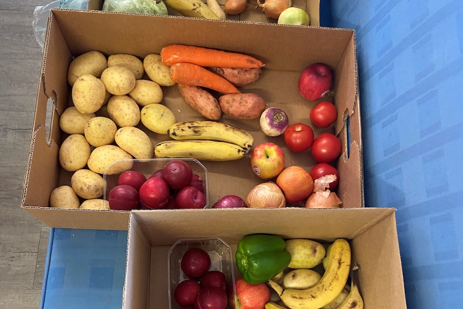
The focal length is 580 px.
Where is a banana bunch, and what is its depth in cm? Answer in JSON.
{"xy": [205, 142], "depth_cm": 109.1}
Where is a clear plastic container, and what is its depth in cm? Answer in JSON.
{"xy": [149, 171], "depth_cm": 109.2}
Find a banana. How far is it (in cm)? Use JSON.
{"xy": [199, 150], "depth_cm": 108.2}
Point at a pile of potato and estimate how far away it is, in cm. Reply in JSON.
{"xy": [109, 122], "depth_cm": 108.2}
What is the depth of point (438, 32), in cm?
89.5
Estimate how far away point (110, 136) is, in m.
1.085
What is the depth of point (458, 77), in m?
0.851
